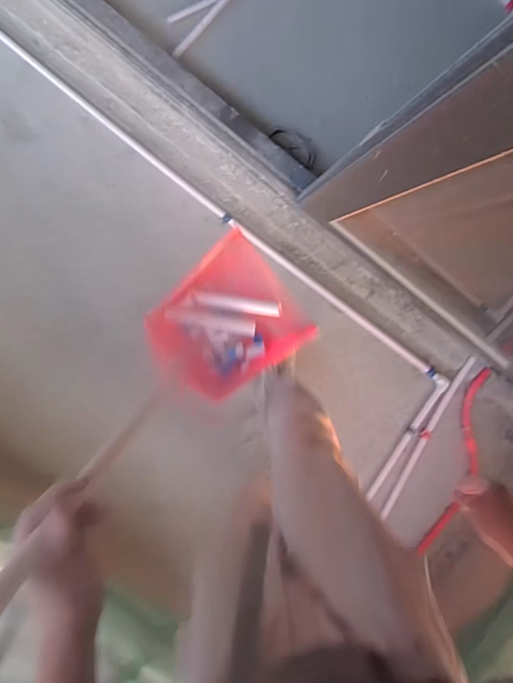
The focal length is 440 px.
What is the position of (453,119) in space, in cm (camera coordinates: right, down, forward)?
(20.9, -23.6, 45.4)

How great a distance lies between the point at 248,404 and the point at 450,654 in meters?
0.719

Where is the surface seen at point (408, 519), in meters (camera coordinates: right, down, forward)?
(0.464, 0.540, 1.418)

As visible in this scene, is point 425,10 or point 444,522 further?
point 444,522

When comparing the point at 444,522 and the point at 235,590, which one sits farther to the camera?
the point at 444,522

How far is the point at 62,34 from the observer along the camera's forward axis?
3.613ft

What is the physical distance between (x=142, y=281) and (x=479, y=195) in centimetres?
101.5

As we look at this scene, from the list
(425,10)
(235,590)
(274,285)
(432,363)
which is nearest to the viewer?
(235,590)

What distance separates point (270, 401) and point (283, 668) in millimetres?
692

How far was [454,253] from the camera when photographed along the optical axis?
1422 mm

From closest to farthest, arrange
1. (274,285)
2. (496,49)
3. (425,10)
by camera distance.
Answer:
(496,49), (274,285), (425,10)

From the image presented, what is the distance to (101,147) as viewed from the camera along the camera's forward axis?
1212 mm

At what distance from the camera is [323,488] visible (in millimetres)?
745

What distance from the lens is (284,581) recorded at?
63.2cm

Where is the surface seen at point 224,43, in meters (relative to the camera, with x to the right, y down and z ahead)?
(-0.092, -0.864, 1.191)

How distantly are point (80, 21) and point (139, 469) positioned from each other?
1.249 m

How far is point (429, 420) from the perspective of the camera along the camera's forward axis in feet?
4.652

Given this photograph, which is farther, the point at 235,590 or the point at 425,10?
the point at 425,10

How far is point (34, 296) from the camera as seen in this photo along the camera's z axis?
48.80 inches

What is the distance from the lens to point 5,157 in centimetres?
118.6

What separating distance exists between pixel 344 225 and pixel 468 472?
0.884 m

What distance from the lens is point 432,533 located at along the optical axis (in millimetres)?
1400

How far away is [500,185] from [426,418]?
28.11 inches
